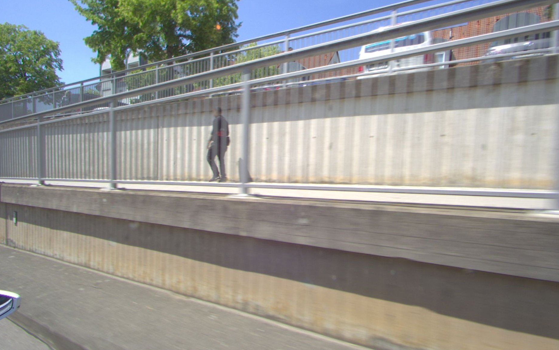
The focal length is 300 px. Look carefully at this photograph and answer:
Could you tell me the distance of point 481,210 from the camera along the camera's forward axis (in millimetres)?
2132

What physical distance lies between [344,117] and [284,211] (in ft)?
13.3

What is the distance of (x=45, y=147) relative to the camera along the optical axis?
5.57 meters

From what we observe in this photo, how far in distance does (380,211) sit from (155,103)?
9.82ft

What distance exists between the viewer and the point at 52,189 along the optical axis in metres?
4.95

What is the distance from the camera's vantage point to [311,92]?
2686mm

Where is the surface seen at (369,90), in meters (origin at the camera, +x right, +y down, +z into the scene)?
(0.72, -0.64, 2.36)

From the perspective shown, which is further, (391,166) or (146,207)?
(391,166)

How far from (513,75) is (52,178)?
6.50 meters

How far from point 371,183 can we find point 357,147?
74cm

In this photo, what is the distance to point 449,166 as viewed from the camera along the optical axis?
5.14 metres

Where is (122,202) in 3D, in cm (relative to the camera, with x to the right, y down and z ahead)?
(-205, 34, 388)

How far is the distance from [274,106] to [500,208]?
6.88 feet

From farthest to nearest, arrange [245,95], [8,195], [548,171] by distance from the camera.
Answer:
1. [8,195]
2. [548,171]
3. [245,95]

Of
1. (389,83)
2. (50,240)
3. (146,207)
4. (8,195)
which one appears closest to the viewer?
(389,83)

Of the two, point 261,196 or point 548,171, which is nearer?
point 261,196

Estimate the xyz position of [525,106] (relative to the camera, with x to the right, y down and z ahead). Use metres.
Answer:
(3.84, -1.02, 4.59)

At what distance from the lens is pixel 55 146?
17.3 feet

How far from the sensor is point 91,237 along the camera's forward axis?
447cm

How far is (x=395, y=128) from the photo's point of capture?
5612mm

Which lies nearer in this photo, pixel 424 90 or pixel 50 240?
pixel 424 90

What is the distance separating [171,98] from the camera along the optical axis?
3.54 metres

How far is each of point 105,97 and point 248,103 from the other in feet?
8.39
